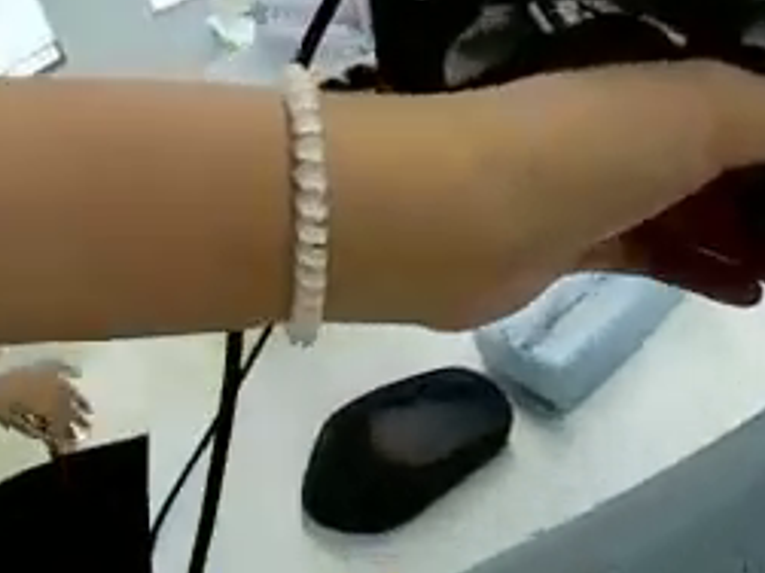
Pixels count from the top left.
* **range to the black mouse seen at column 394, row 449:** 27.2 centimeters
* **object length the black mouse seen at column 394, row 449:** 10.2 centimeters
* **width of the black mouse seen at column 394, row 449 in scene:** 5.7 centimeters
